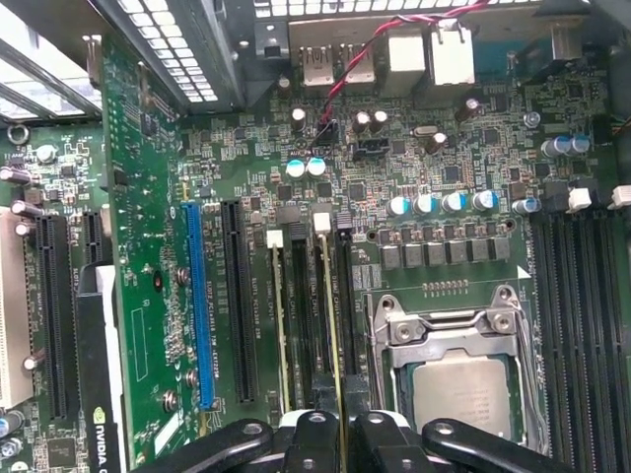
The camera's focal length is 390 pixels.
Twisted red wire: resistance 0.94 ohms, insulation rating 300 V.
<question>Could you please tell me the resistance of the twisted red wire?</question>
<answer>It is 0.94 ohms.</answer>
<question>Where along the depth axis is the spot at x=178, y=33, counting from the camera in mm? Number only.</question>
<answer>117</answer>
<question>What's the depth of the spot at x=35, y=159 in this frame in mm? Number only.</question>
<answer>179</answer>
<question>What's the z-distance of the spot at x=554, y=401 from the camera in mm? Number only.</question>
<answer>183</answer>
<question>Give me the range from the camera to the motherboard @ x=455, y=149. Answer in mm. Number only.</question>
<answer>186</answer>
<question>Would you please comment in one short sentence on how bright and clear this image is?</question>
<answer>The scene is well lit and mostly clear, though the fine details look slightly soft.</answer>
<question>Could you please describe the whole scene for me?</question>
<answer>The view looks into an open computer, showing a green circuit board with a processor, expansion slots and memory slots. A black gripper reaches in from the bottom edge, and a twisted red wire runs across the top. A card with an NVIDIA logo is partly visible at the lower left.</answer>
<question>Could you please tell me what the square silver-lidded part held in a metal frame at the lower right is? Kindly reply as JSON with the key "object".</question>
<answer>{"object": "computer processor (CPU)"}</answer>
